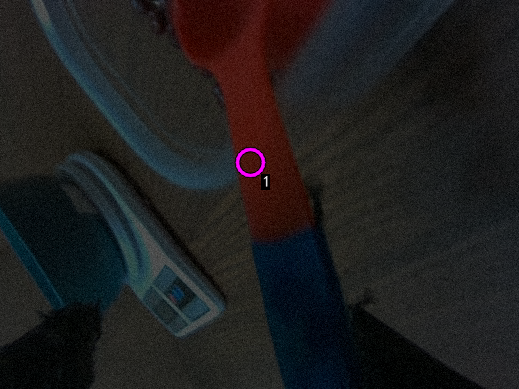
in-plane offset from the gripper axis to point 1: Right by 0.01 metres, then up by 0.05 metres.
